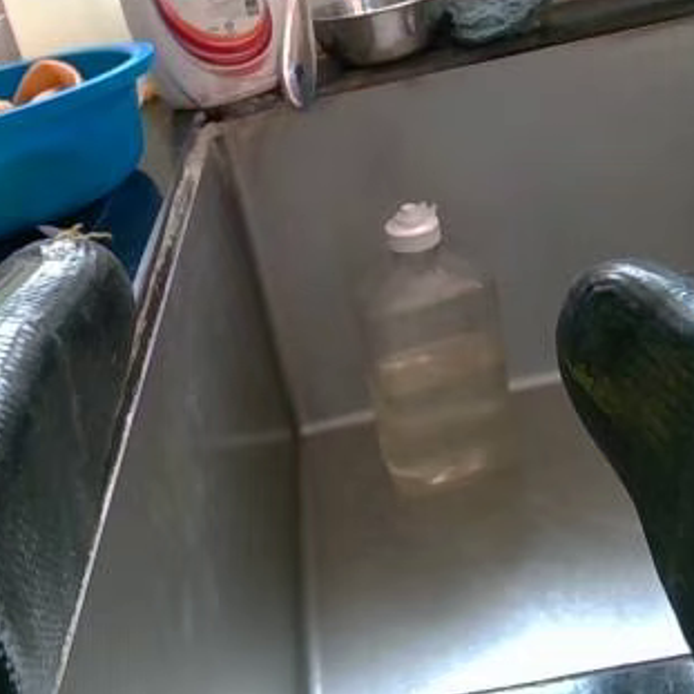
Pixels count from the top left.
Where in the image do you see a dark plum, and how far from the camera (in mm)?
I don't see any dark plum in this image.

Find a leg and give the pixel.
I can't answer that: there isn't a leg in the photo.

